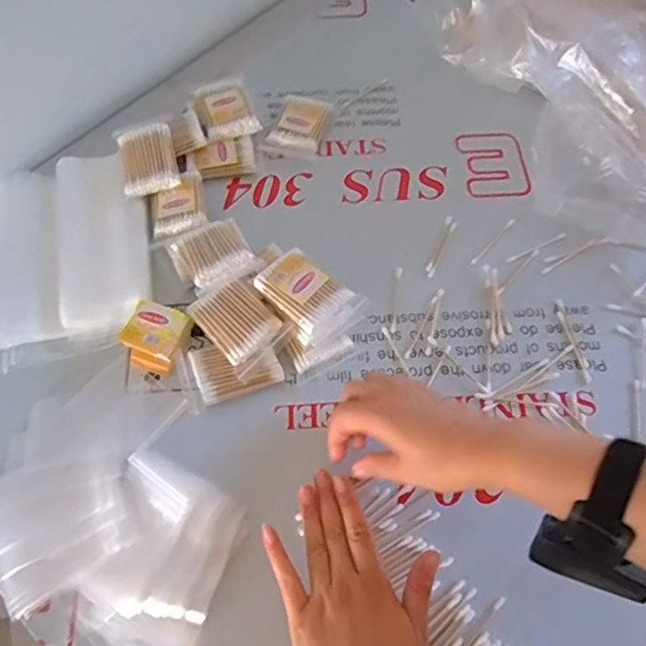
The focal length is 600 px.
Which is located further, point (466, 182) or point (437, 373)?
point (466, 182)

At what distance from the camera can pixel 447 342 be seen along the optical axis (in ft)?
1.79

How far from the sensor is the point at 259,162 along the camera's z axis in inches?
25.46

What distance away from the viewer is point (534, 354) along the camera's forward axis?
543 millimetres

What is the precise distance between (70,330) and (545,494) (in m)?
0.42

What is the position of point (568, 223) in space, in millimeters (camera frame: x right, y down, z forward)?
(250, -102, 615)

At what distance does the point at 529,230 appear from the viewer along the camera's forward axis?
60.0 cm

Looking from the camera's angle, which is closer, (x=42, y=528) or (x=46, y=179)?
(x=42, y=528)

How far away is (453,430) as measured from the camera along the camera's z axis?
403 mm

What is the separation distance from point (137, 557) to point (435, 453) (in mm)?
238

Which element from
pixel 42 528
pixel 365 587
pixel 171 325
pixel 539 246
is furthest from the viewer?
pixel 539 246

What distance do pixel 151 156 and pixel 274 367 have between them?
25.9cm

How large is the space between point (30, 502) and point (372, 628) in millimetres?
283

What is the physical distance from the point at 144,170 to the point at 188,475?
0.31 m

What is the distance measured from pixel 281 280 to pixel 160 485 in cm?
19.6

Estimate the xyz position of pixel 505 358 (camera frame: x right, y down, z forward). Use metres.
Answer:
(0.164, 0.031, 0.540)

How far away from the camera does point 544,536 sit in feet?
1.29

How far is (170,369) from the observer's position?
528mm

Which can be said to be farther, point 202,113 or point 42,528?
point 202,113

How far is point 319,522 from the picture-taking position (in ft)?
1.50

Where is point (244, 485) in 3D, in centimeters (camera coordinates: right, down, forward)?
(-6.5, 13.4, 49.1)

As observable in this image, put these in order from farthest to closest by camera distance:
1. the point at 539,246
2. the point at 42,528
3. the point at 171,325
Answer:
the point at 539,246, the point at 171,325, the point at 42,528

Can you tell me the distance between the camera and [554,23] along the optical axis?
1.639ft
